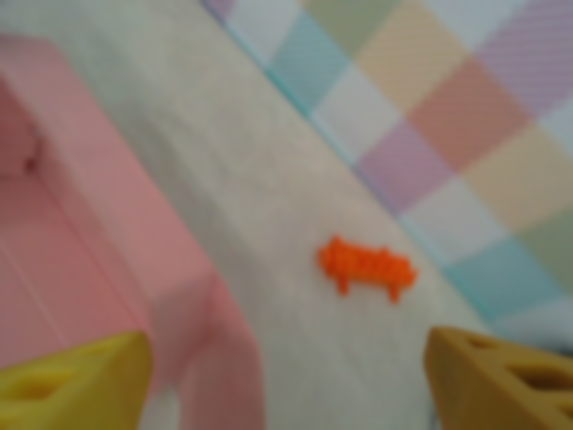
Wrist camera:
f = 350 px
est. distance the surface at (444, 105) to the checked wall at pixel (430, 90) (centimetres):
2.2
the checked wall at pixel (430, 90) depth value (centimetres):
36.2
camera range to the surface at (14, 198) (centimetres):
23.2
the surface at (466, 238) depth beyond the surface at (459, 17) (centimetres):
8.8
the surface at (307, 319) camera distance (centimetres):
29.7
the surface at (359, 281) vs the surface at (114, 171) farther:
surface at (359, 281)
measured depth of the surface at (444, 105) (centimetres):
36.1
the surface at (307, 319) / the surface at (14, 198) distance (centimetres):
23.2
